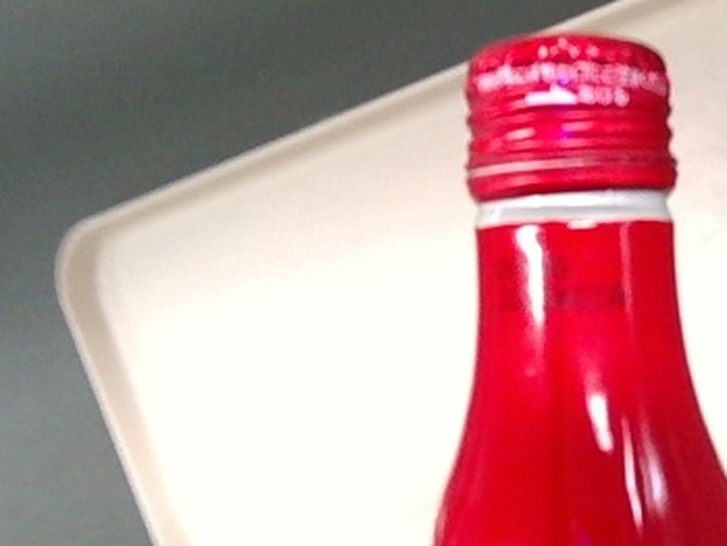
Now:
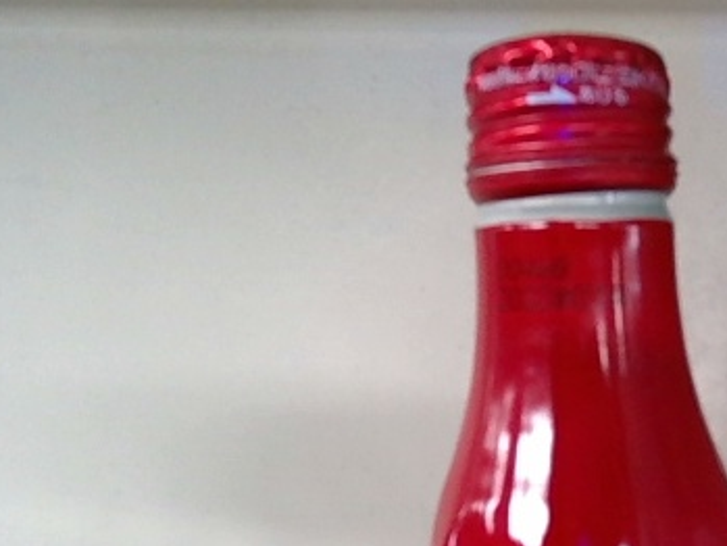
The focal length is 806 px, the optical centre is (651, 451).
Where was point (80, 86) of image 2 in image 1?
[343, 170]
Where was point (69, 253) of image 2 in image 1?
[368, 271]
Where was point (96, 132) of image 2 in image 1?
[361, 193]
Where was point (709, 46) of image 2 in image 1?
[705, 1]
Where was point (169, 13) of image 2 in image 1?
[382, 106]
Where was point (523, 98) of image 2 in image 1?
moved
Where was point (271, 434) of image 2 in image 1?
hidden
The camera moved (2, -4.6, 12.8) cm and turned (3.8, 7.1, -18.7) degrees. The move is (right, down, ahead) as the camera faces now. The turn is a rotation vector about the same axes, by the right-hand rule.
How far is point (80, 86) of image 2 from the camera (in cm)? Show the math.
In image 1: (343, 170)
Lens distortion: too large to triangulate
Depth ~ 21.2 cm
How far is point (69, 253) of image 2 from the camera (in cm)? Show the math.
In image 1: (368, 271)
Lens distortion: too large to triangulate
Depth ~ 21.7 cm
